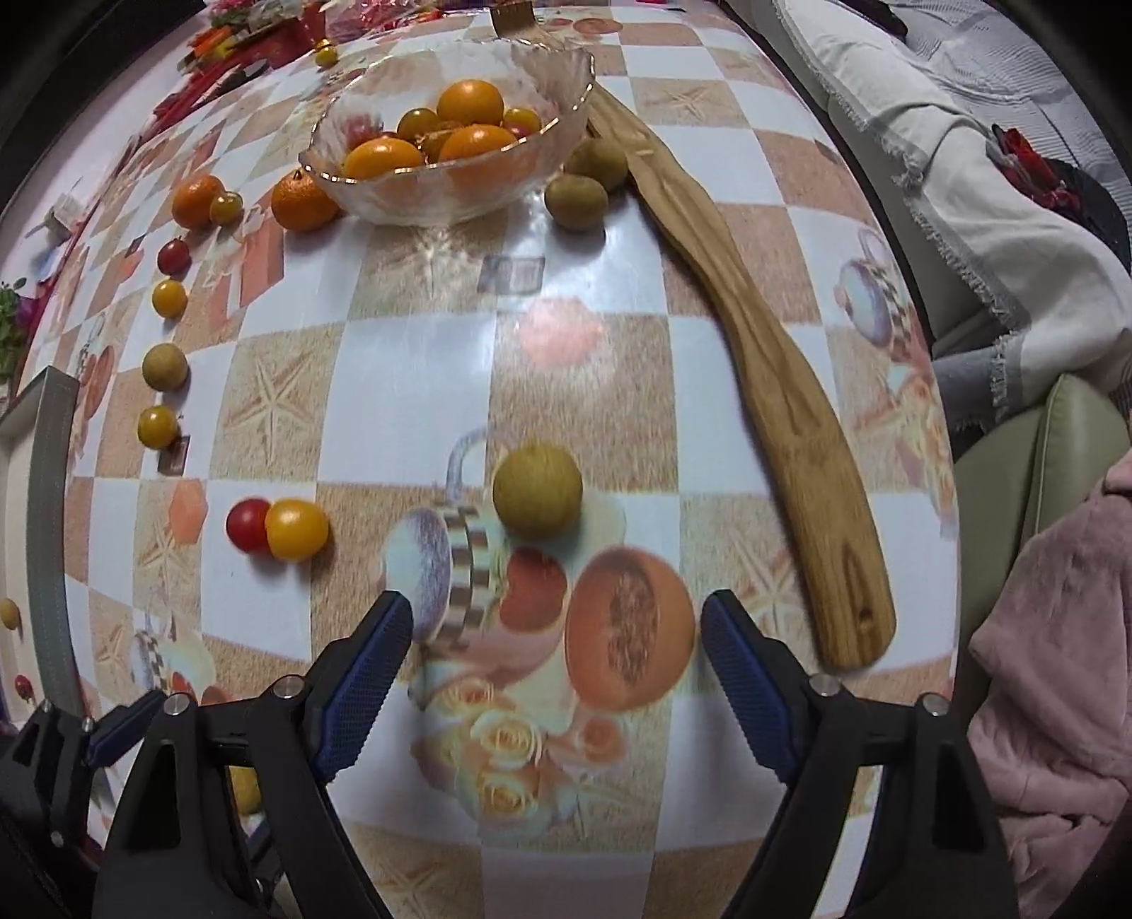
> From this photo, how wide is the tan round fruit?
~2.5 cm
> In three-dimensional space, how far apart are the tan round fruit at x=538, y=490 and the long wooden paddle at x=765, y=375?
~8.4 cm
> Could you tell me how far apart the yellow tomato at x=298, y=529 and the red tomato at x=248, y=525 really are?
~2.3 cm
